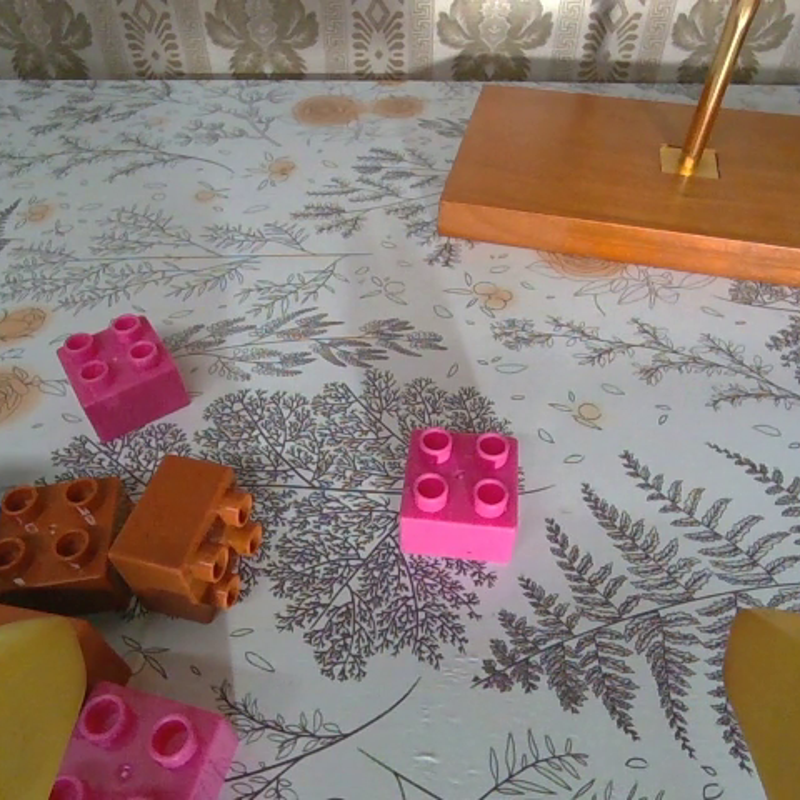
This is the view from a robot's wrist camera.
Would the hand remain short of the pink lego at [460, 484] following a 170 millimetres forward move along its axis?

no

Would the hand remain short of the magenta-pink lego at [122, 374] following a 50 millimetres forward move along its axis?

yes

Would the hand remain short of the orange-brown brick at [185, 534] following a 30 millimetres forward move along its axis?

yes

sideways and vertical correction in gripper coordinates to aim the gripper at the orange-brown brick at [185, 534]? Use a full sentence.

To center the orange-brown brick at [185, 534] on the tool axis, the gripper moves 5.2 centimetres left and 2.5 centimetres down.

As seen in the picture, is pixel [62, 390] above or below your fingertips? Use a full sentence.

In the picture, pixel [62, 390] is above the fingertips.

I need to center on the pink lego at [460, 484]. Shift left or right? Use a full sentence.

The pink lego at [460, 484] is positioned to the gripper's right.

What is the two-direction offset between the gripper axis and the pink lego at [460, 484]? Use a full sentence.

The alignment correction needed for the pink lego at [460, 484] in the gripper's frame is 1.7 centimetres right and 2.6 centimetres down.

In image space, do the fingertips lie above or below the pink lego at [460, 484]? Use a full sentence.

In the image, the fingertips are below the pink lego at [460, 484].

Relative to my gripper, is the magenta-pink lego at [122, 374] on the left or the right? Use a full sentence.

Horizontally, the magenta-pink lego at [122, 374] is offset from the gripper to the left.

